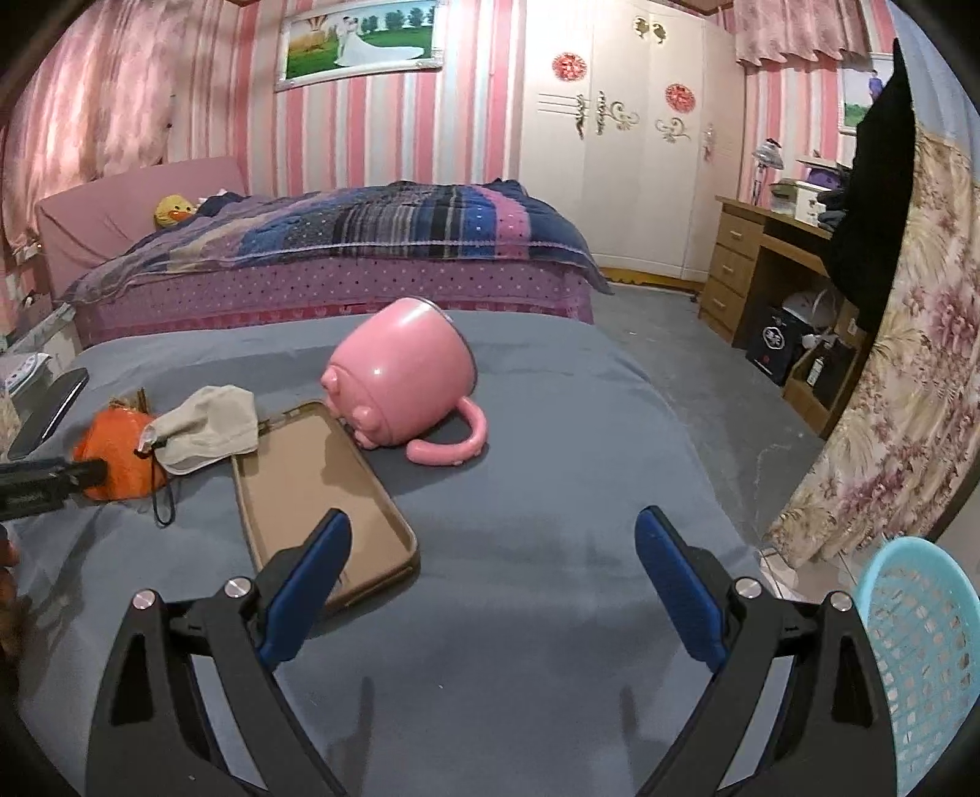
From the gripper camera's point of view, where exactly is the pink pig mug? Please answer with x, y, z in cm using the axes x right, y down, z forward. (-4.5, -1.1, 19.5)
